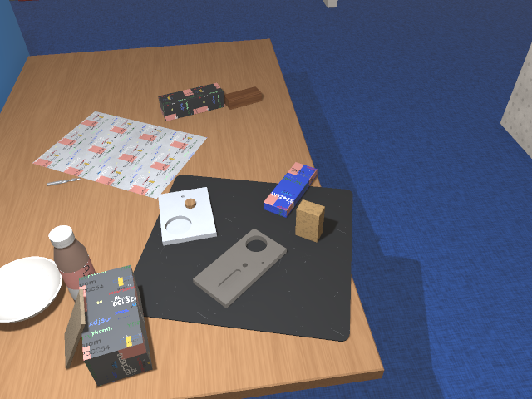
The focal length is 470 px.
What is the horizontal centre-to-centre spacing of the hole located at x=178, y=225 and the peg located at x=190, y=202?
0.05 m
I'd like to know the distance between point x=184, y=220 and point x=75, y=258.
0.23 m
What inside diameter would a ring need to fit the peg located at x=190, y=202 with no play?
0.02 m
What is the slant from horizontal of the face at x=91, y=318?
0°
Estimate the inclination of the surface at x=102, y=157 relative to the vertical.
90°
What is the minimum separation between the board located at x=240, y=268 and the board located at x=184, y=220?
0.04 m
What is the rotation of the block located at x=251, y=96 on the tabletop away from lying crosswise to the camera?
27°
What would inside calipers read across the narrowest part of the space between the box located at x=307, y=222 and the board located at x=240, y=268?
0.04 m
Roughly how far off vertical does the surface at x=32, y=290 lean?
90°
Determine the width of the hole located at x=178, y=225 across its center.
0.05 m
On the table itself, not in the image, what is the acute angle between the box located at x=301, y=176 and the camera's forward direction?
29°
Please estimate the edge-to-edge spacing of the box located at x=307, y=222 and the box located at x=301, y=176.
0.03 m
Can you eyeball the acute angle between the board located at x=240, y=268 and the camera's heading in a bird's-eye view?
41°
